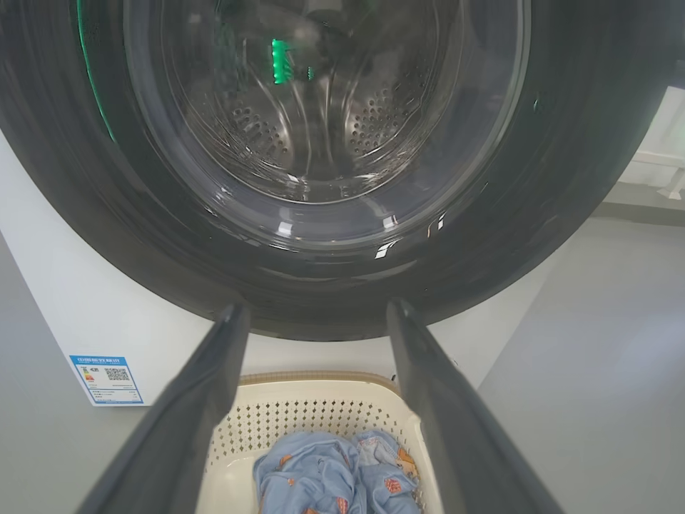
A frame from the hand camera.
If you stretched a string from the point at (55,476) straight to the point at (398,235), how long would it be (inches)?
approximately 20.0 in
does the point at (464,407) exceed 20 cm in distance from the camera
nope
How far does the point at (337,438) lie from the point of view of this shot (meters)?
approximately 0.412 m
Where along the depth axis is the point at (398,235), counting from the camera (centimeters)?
approximately 35.9 cm
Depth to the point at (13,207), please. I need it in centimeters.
approximately 28.5 cm
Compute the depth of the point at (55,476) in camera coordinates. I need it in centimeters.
approximately 41.0 cm
